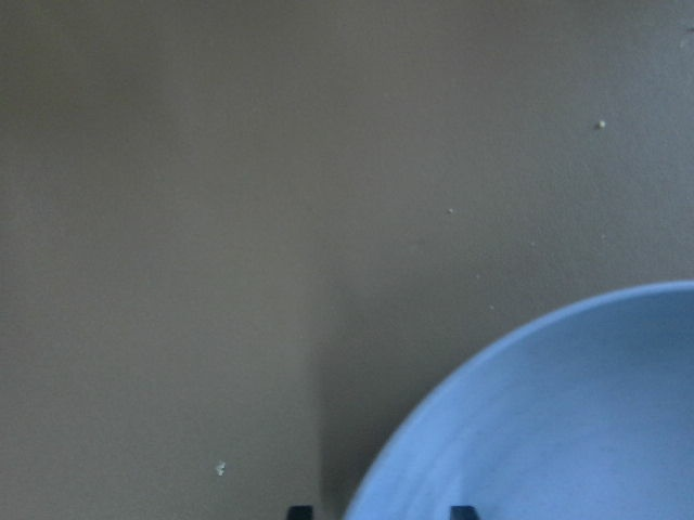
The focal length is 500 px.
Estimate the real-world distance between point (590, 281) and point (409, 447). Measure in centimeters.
8.3 cm
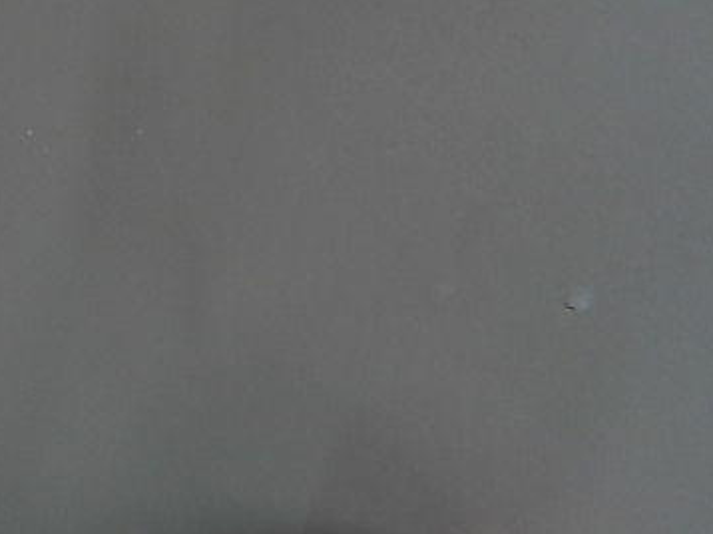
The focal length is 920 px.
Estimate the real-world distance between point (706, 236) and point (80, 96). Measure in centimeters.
17.5 cm
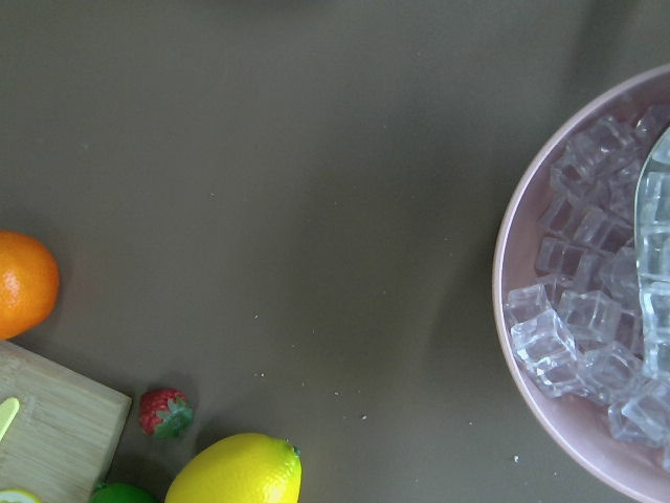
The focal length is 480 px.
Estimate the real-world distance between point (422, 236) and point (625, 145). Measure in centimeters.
12.5 cm
